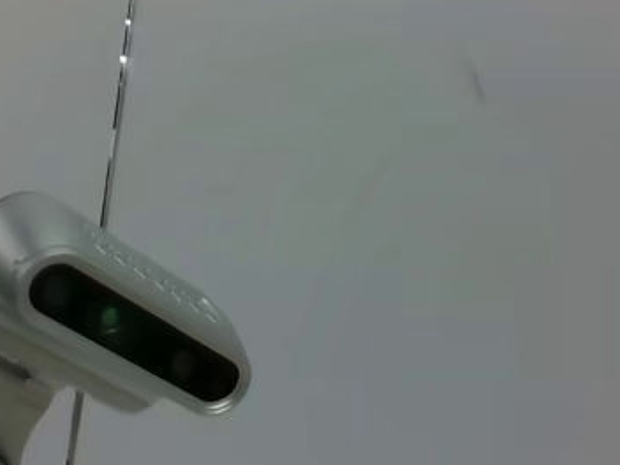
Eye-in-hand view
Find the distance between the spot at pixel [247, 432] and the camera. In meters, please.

0.684

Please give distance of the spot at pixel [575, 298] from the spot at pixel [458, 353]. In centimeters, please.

9.5

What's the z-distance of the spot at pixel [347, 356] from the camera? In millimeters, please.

704

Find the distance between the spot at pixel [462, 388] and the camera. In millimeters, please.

728

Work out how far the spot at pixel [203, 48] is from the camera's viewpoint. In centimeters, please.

67.6

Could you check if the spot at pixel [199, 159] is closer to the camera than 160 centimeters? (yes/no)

Yes

